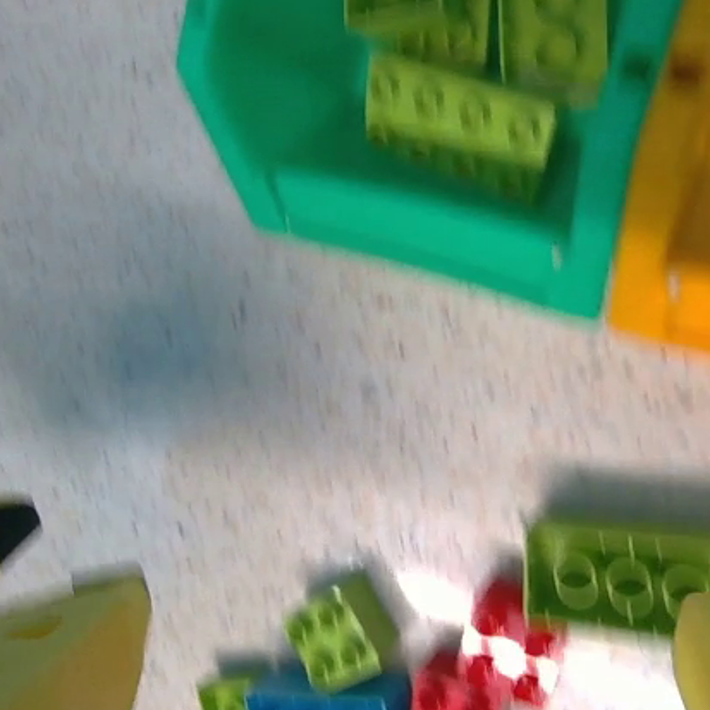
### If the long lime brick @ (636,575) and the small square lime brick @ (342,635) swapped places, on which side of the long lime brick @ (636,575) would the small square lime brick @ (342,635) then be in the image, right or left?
right

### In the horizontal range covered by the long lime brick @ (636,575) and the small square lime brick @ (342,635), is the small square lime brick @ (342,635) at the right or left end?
left

